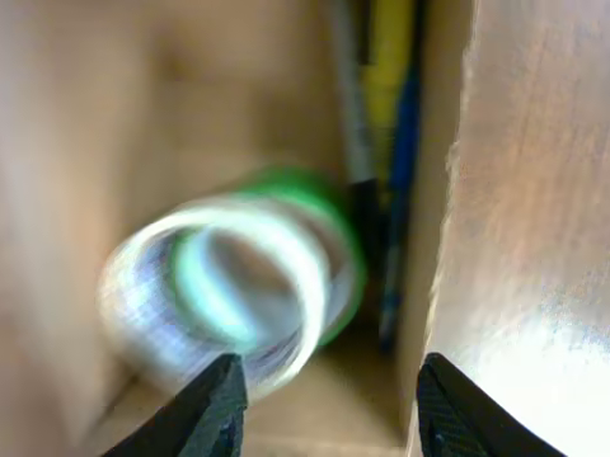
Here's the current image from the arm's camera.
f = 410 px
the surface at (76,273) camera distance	27.2 cm.
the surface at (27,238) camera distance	26.7 cm.
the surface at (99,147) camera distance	24.1 cm.
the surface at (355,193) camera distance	22.6 cm.
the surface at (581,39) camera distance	18.9 cm.
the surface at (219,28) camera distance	21.1 cm.
